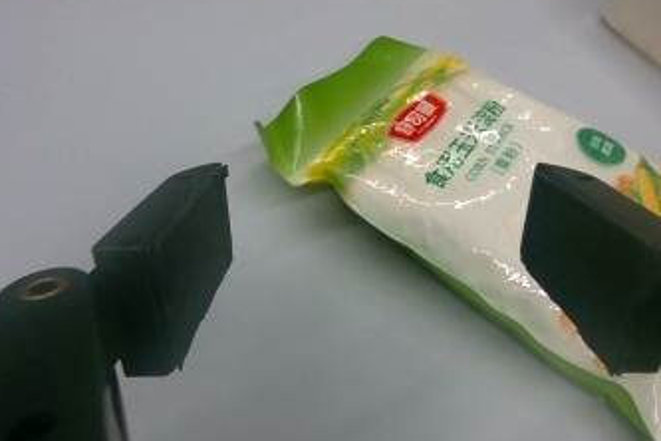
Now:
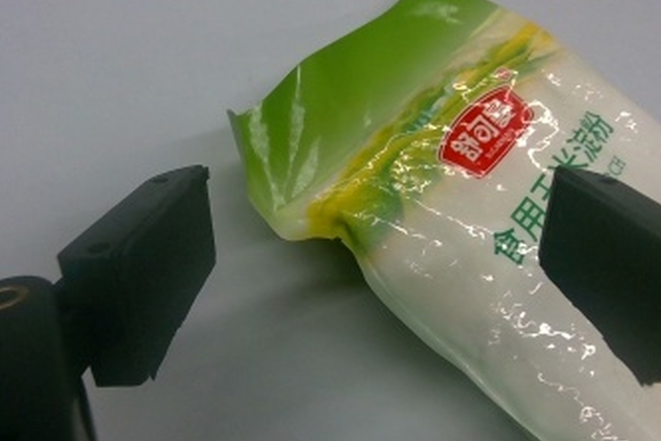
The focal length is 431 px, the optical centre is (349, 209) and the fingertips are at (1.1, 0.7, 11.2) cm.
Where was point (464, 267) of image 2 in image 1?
[407, 193]
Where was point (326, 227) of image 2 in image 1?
[319, 177]
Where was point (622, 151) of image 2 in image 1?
[511, 120]
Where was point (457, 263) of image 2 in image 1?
[402, 191]
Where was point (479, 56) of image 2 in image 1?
[412, 78]
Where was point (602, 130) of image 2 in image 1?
[497, 109]
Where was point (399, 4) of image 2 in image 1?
[359, 57]
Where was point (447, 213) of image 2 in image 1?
[394, 165]
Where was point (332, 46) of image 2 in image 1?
[316, 83]
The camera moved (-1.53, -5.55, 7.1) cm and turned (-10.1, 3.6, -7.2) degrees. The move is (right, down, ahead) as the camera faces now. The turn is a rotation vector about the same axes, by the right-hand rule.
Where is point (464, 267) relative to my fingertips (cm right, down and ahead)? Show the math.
In image 1: (407, 193)
Lens distortion: small
With the camera's turn undone = (407, 193) rotated by (10.1, -3.6, 7.2) degrees = (387, 122)
Shift in y = 122 - 267 = -145 px
Pixels from centre = 122 - 209 = -87 px
Depth = (focal length * move down - pixels from centre * move ahead) / shift = (431 * (-5.55) - (-87) * 7.1) / (-145) = (-2392.05 - (-617.7)) / (-145) = -1774.35 / (-145) = 12.2 cm
Right of the camera = (x - centre x) * depth / focal length = (464 - 349) * 12.2 / 431 = 3.3 cm
Down from the camera = (y - centre y) * depth / focal length = (267 - 209) * 12.2 / 431 = 1.6 cm
Offset = (right, down, depth) - fingertips = (3.3, 1.6, 12.2) - (1.1, 0.7, 11.2) = (2.2, 0.9, 1.0) cm
Would closing now pinch that exact spot? maybe
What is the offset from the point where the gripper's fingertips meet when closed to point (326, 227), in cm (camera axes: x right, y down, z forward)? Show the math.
In image 1: (319, 177)
Lens distortion: small
With the camera's turn undone = (319, 177) rotated by (10.1, -3.6, 7.2) degrees = (300, 93)
Shift in y = 93 - 227 = -134 px
Pixels from centre = 93 - 209 = -116 px
Depth = (focal length * move down - pixels from centre * move ahead) / shift = (431 * (-5.55) - (-116) * 7.1) / (-134) = (-2392.05 - (-823.6)) / (-134) = -1568.45 / (-134) = 11.7 cm
Right of the camera = (x - centre x) * depth / focal length = (326 - 349) * 11.7 / 431 = -0.6 cm
Down from the camera = (y - centre y) * depth / focal length = (227 - 209) * 11.7 / 431 = 0.5 cm
Offset = (right, down, depth) - fingertips = (-0.6, 0.5, 11.7) - (1.1, 0.7, 11.2) = (-1.7, -0.2, 0.5) cm
Would closing now pinch that exact spot? yes
